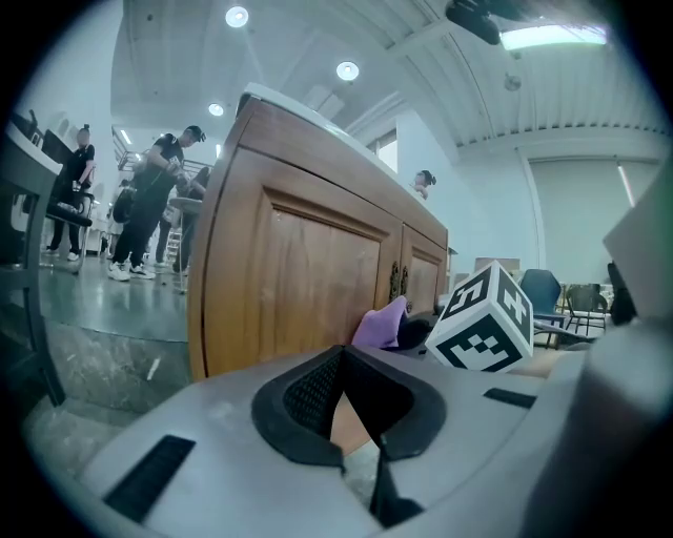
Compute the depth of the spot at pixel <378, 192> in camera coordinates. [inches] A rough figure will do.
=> roughly 9 inches
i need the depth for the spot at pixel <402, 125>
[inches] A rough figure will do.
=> roughly 108 inches
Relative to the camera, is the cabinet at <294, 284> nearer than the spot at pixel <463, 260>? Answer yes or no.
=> yes
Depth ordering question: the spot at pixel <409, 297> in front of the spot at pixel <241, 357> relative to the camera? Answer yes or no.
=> no
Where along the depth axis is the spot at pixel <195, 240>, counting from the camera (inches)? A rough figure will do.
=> roughly 4 inches
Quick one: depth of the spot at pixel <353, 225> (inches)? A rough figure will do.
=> roughly 8 inches
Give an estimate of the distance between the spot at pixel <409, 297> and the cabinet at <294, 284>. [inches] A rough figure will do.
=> roughly 10 inches
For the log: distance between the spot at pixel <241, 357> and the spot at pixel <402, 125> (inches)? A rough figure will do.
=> roughly 177 inches
